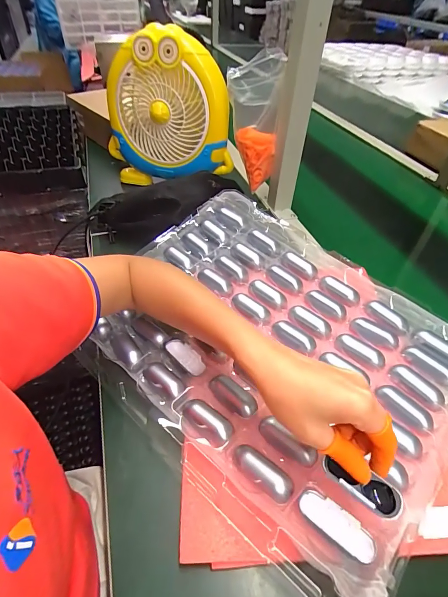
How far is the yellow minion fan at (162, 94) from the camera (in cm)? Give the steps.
Edge pixels: (149, 23), (149, 185)
True size ≈ 31.5 cm
Apparent size = 185 − 23 = 162 px
Focal length ≈ 330 px
Depth = focal length × true size / apparent size = 330 × 31.5 / 162 = 64.2 cm
